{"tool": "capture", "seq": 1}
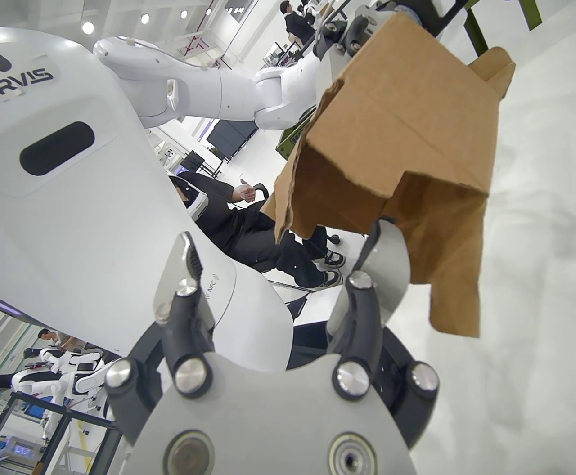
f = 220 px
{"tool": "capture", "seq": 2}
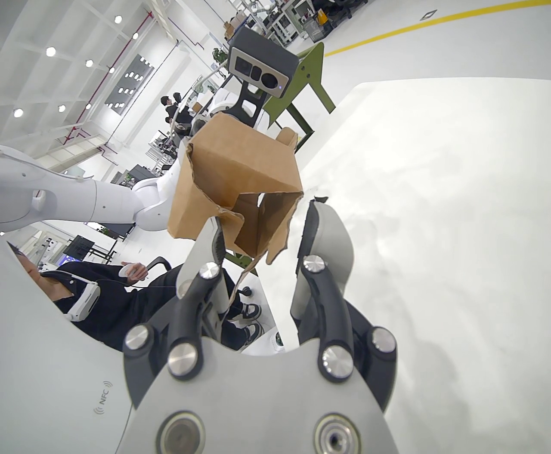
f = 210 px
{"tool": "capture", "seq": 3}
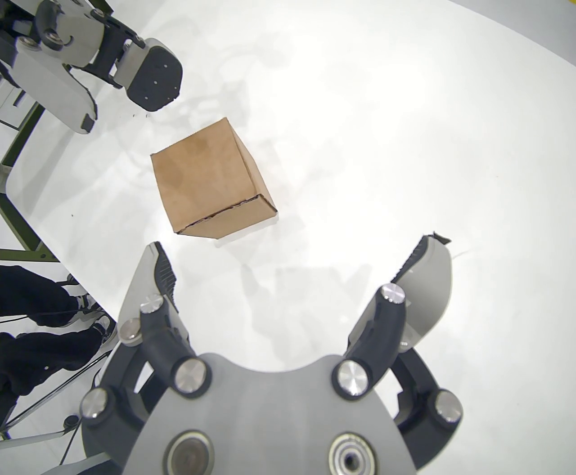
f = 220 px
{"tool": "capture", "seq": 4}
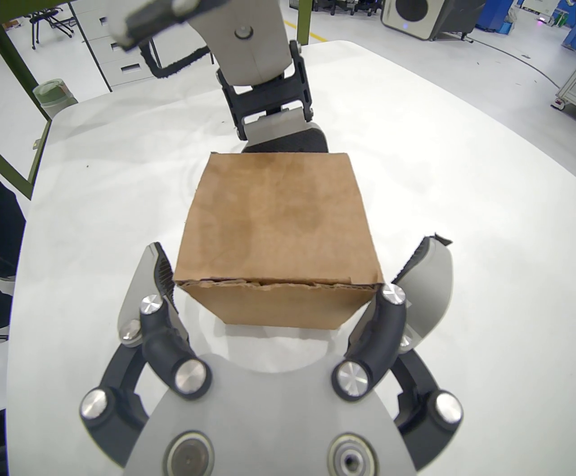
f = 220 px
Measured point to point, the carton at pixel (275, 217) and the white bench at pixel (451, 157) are 0.260 m apart.
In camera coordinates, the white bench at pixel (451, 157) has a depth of 0.233 m.
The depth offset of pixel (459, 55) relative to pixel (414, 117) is 1.969 m.
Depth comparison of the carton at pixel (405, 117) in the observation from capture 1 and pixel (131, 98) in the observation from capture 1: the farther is pixel (131, 98) in the observation from capture 1.
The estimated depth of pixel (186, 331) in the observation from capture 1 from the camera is 0.071 m.
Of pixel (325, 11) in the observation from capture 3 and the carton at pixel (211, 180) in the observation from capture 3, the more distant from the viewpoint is pixel (325, 11) in the observation from capture 3.
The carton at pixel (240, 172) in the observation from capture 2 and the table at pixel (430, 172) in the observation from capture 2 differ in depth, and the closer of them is the carton.
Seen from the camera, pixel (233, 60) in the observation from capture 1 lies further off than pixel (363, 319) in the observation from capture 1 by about 5.441 m.
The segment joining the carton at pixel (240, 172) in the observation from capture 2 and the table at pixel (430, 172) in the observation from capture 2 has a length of 0.350 m.
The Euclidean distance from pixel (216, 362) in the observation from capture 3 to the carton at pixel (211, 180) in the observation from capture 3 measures 0.152 m.
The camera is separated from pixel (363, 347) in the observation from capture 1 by 0.063 m.
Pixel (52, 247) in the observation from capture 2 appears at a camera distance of 4.332 m.
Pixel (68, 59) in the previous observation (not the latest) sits 0.144 m from the camera.
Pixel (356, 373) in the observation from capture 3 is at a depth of 0.056 m.
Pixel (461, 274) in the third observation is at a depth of 0.211 m.
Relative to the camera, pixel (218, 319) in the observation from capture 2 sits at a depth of 0.084 m.
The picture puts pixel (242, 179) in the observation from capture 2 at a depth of 0.138 m.
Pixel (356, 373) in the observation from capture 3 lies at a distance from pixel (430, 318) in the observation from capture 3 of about 0.036 m.
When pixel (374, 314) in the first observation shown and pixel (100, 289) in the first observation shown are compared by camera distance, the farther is pixel (100, 289) in the first observation shown.
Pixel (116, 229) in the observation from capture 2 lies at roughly 4.765 m from the camera.
